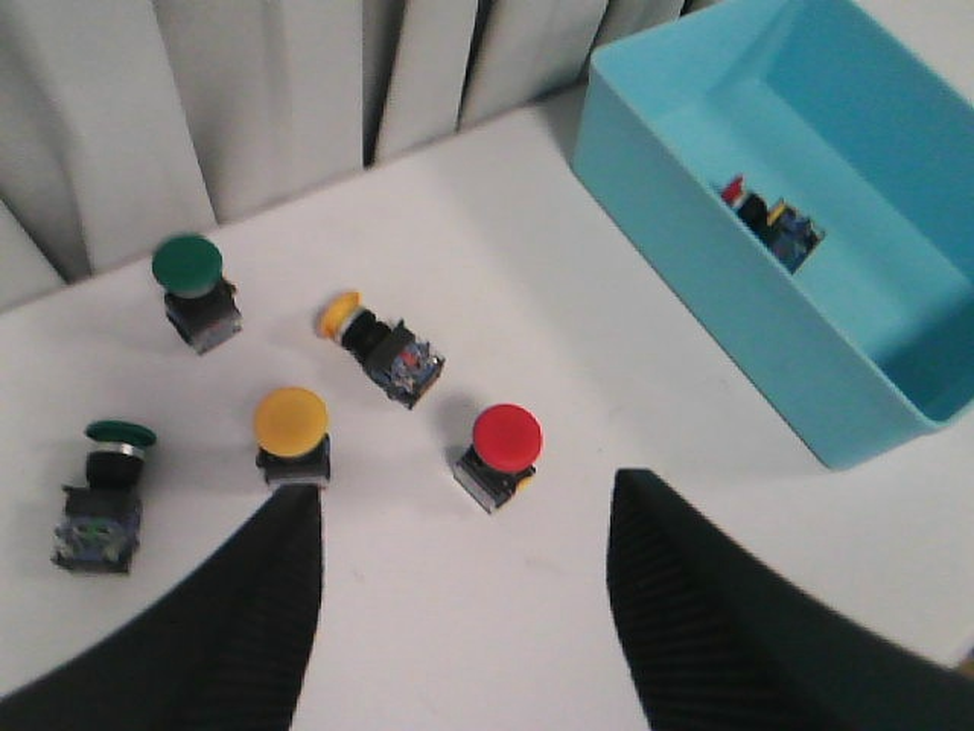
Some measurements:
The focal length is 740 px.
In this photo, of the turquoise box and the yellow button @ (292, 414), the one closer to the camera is the yellow button.
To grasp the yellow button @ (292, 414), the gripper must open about 1.5 inches.
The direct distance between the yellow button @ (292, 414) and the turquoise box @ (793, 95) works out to 20.3 inches.
